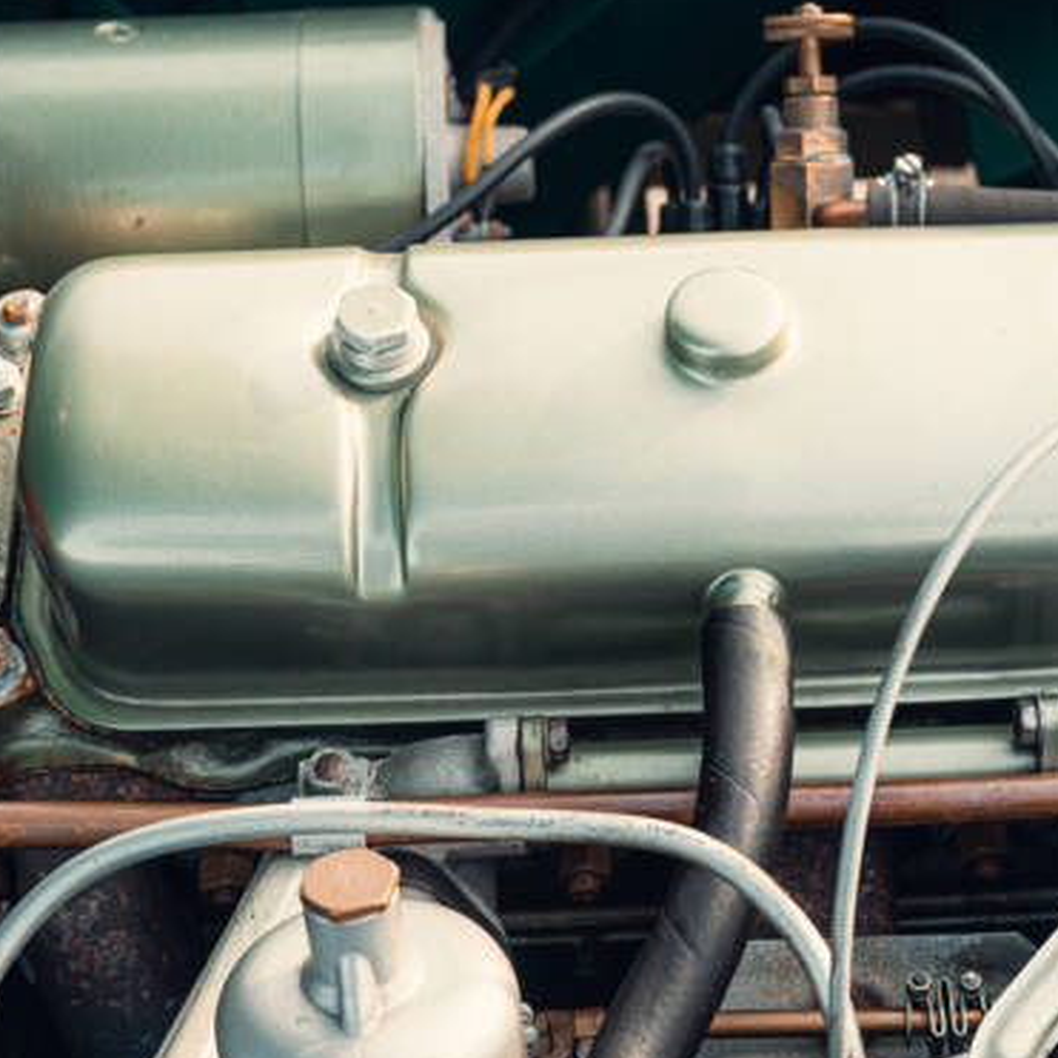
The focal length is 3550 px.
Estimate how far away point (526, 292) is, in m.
1.081
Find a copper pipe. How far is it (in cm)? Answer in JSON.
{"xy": [814, 802], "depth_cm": 104.0}
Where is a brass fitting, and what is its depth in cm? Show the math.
Location: (808, 121)
Edge pixels: (802, 226), (811, 1)
Apparent span = √((811 − 802)² + (226 − 1)²) = 225 px
Actual span ≈ 7.8 cm
Distance = focal length × actual span / apparent span = 3550 × 7.8 / 225 = 123.1 cm
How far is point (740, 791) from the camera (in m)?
0.978
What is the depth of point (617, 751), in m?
1.073
